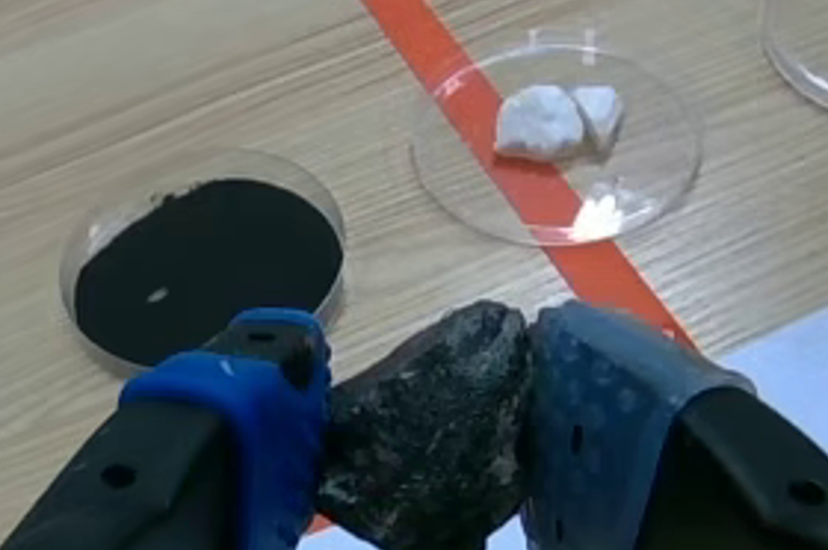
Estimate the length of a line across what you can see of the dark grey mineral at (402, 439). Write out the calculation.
Physical span ≈ 2.1 cm
Endpoints: (329, 436), (518, 446)
Span in the image = √((518 - 329)² + (446 - 436)²) = 189 px
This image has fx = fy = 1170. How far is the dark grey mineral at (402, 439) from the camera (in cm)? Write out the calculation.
Distance = focal length × physical span / span in the image = 1170 × 2.1 / 189 = 13.0 cm
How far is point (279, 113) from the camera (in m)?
0.395
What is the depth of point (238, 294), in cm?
34.7
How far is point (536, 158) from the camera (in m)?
0.364
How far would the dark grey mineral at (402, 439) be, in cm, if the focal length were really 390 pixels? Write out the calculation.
Distance = focal length × physical span / span in the image = 390 × 2.1 / 189 = 4.3 cm
